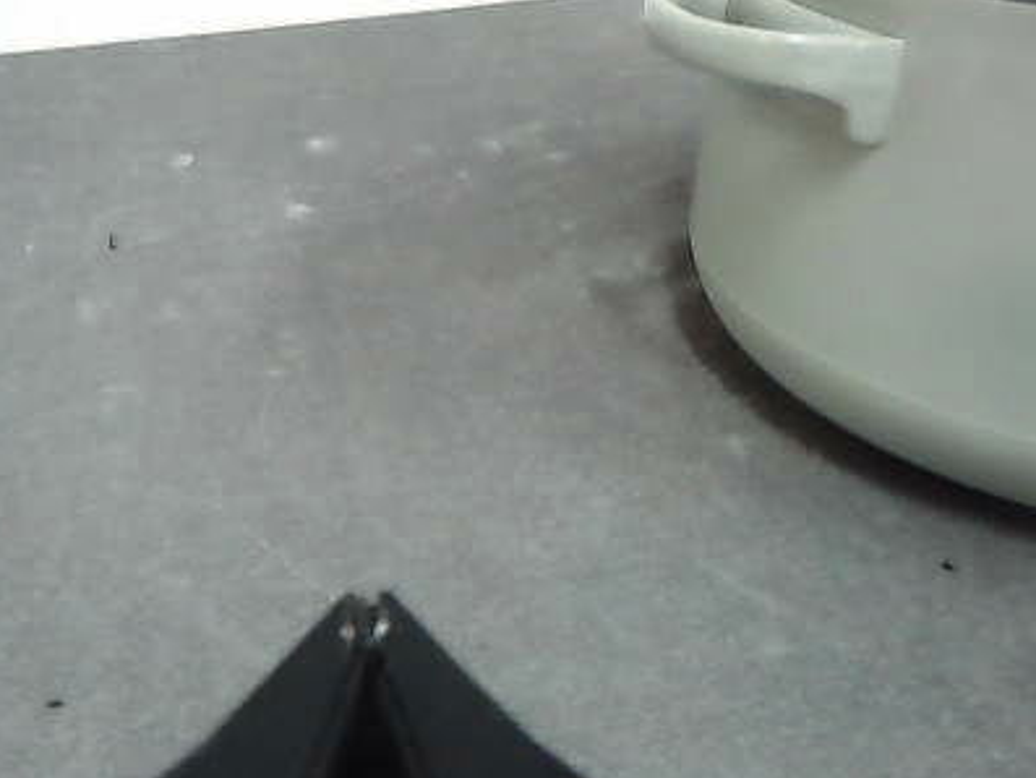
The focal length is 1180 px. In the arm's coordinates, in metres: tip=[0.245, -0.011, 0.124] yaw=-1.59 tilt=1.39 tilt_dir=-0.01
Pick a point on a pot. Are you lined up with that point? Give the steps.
Pot: pixel (974, 264)
Going straight down, the gripper lands: below the picture
Offset right in the picture ≈ 0.134 m
Offset up in the picture ≈ 0.153 m
Picture right, in the arm's axes = (cos(yaw), sin(yaw)) = (cos(-1.59), sin(-1.59)) = (-0.019, -1.000)
Picture up, in the arm's axes = (-sin(yaw), cos(yaw)) = (1.000, -0.019)
Move = offset right × picture right + offset up × picture up = 0.134 × (-0.019, -1.000) + 0.153 × (1.000, -0.019) = (0.150, -0.137) m
New position = tip + move = (0.245, -0.011) + (0.150, -0.137) = (0.395, -0.148) m
Distance to move = √(0.150² + (-0.137)²) = 0.203 m
Lined up (within 0.02 m)? 0.203 ≥ 0.02, so no
